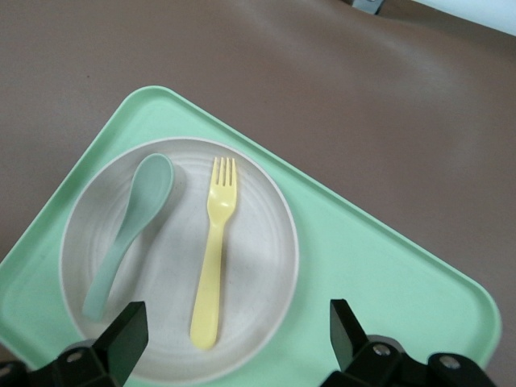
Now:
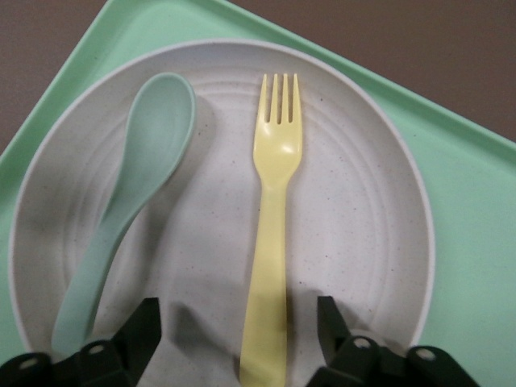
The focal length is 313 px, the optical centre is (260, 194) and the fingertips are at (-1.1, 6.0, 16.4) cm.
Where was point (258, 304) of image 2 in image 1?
[203, 294]
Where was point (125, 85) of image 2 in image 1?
[132, 158]
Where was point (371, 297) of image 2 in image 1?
[269, 292]
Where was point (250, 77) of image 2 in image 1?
[208, 156]
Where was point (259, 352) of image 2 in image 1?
[202, 322]
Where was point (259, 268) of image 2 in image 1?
[205, 272]
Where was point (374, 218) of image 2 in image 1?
[275, 246]
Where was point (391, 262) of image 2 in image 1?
[281, 272]
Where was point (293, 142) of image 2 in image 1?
[229, 199]
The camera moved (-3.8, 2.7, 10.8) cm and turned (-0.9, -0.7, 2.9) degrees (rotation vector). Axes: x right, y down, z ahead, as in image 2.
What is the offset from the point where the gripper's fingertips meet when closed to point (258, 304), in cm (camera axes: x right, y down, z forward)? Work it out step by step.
Match in image 1: (203, 294)
Lens distortion: small
Corrected for the turn = (203, 294) rotated by (0.9, 0.7, -2.9) degrees = (212, 291)
Shift in x = 212 - 258 = -46 px
Pixels from centre = 212 - 260 = -48 px
Depth = (focal length * move right - pixels from centre * move ahead) / shift = (313 * (-3.8) - (-48) * 10.8) / (-46) = (-1189.4 - (-518.4)) / (-46) = -671 / (-46) = 14.6 cm
Right of the camera = (x - centre x) * depth / focal length = (258 - 260) * 14.6 / 313 = -0.1 cm
Down from the camera = (y - centre y) * depth / focal length = (304 - 194) * 14.6 / 313 = 5.1 cm
Offset = (right, down, depth) - fingertips = (-0.1, 5.1, 14.6) - (-1.1, 6.0, 16.4) = (1.0, -0.9, -1.8) cm
Would closing now pinch that exact spot? yes
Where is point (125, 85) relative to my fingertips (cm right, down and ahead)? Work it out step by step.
Match in image 1: (132, 158)
Lens distortion: small
Corrected for the turn = (132, 158) rotated by (0.9, 0.7, -2.9) degrees = (134, 160)
Shift in y = 160 - 85 = 75 px
Pixels from centre = 160 - 194 = -34 px
Depth = (focal length * move down - pixels from centre * move ahead) / shift = (313 * 2.7 - (-34) * 10.8) / 75 = (845.1 - (-367.2)) / 75 = 1212.3 / 75 = 16.2 cm
Right of the camera = (x - centre x) * depth / focal length = (125 - 260) * 16.2 / 313 = -7.0 cm
Down from the camera = (y - centre y) * depth / focal length = (85 - 194) * 16.2 / 313 = -5.6 cm
Offset = (right, down, depth) - fingertips = (-7.0, -5.6, 16.2) - (-1.1, 6.0, 16.4) = (-5.9, -11.6, -0.2) cm
Would closing now pinch that exact spot? no
